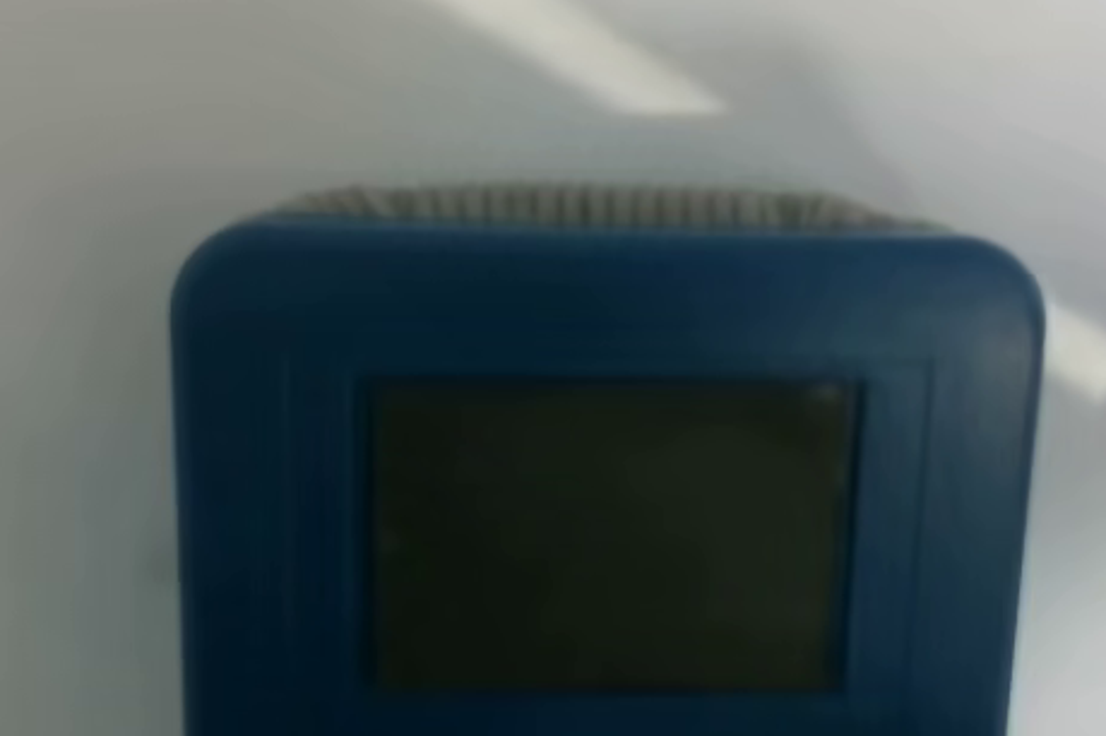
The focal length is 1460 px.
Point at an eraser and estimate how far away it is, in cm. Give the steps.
Position in the image: (597, 640)
Endpoints: (186, 666), (1011, 666)
Span in the image = 1011 - 186 = 825 px
Actual span ≈ 5.8 cm
Distance = focal length · actual span / span in the image = 1460 · 5.8 / 825 = 10.3 cm
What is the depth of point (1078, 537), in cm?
14.9
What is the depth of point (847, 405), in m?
0.10
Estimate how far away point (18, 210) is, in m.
0.14
